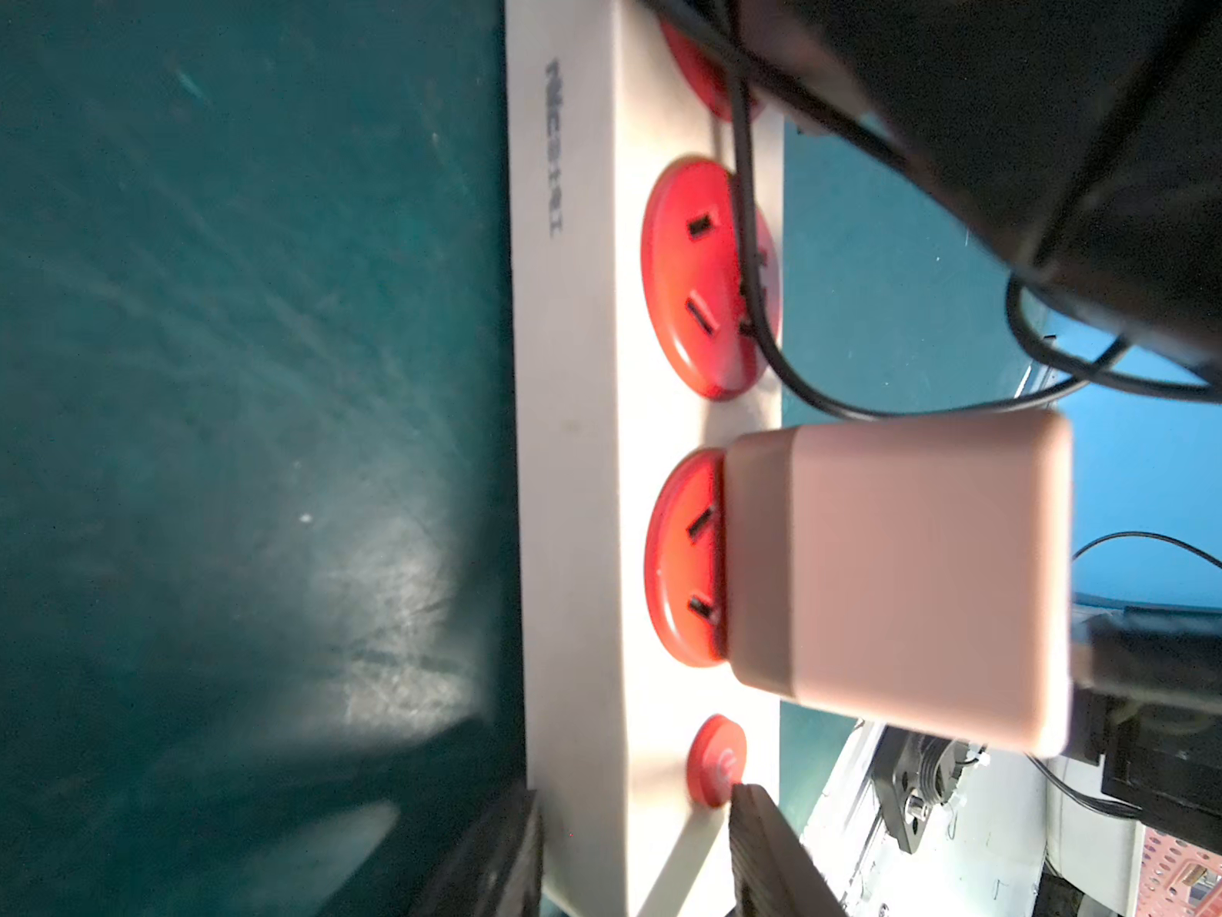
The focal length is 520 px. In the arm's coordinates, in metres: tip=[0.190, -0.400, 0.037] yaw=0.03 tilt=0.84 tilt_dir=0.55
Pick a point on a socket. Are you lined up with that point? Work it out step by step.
Socket: pixel (688, 555)
Going straight down, the gripper lands at: (639, 785)
Offset right in the picture ≈ 0.001 m
Offset up in the picture ≈ 0.041 m
Picture right, in the arm's axes = (cos(yaw), sin(yaw)) = (cos(0.03), sin(0.03)) = (1.000, 0.030)
Picture up, in the arm's axes = (-sin(yaw), cos(yaw)) = (-0.030, 1.000)
Move = offset right × picture right + offset up × picture up = 0.001 × (1.000, 0.030) + 0.041 × (-0.030, 1.000) = (0.000, 0.041) m
Goal = tip + move = (0.190, -0.400) + (0.000, 0.041) = (0.190, -0.359) m
Length of the move = √(0.000² + 0.041²) = 0.041 m
Lined up (within 0.02 m)? 0.041 ≥ 0.02, so no
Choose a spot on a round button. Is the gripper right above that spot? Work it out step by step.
Round button: pixel (717, 760)
Going straight down, the gripper lands at: (639, 785)
Offset right in the picture ≈ 0.008 m
Offset up in the picture ≈ 0.006 m
Picture right, in the arm's axes = (cos(yaw), sin(yaw)) = (cos(0.03), sin(0.03)) = (1.000, 0.030)
Picture up, in the arm's axes = (-sin(yaw), cos(yaw)) = (-0.030, 1.000)
Move = offset right × picture right + offset up × picture up = 0.008 × (1.000, 0.030) + 0.006 × (-0.030, 1.000) = (0.008, 0.006) m
Goal = tip + move = (0.190, -0.400) + (0.008, 0.006) = (0.198, -0.394) m
Length of the move = √(0.008² + 0.006²) = 0.010 m
Lined up (within 0.02 m)? 0.010 < 0.02, so yes
